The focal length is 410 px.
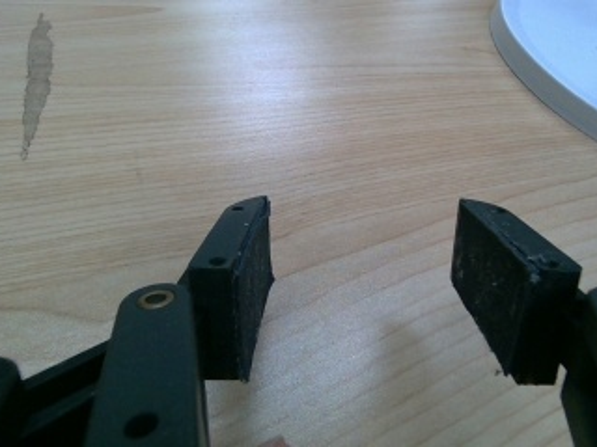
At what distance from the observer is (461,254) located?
0.097m

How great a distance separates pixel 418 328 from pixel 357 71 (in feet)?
0.426

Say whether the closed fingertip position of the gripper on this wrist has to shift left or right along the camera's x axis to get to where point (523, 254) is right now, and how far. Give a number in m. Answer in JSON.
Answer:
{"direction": "right", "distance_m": 0.025}

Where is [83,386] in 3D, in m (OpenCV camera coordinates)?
(-0.034, 0.026, 0.067)

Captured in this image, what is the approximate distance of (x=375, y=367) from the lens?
112 mm

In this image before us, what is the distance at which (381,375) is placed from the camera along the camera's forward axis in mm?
110

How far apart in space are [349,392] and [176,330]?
0.203 ft

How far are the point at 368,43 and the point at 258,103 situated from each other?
0.259 ft

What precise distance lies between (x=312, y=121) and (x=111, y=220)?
86mm

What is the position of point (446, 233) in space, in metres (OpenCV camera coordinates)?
(0.053, 0.004, 0.142)

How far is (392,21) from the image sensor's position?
228 millimetres

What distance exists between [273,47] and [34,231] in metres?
0.133

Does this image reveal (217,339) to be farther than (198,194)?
No

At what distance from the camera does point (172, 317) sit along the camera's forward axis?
0.065 meters

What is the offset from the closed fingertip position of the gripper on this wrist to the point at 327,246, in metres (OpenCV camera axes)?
(-0.007, 0.006, 0.023)

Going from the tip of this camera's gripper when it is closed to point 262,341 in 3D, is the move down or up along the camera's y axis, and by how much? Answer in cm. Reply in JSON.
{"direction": "down", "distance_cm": 3.1}

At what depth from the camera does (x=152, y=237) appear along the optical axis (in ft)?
0.427

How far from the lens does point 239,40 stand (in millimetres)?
200

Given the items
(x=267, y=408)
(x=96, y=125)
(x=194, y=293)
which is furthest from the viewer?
(x=96, y=125)

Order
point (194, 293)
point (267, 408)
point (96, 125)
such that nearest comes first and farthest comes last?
1. point (194, 293)
2. point (267, 408)
3. point (96, 125)

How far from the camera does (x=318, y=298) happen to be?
123 millimetres

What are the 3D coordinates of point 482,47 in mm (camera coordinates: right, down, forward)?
(104, -100, 223)

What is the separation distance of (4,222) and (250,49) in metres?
0.127

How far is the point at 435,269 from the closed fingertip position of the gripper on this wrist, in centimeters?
3.9

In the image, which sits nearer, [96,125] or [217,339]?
[217,339]

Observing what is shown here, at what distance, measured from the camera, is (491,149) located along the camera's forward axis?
0.563 feet

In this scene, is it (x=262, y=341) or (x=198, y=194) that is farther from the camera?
(x=198, y=194)
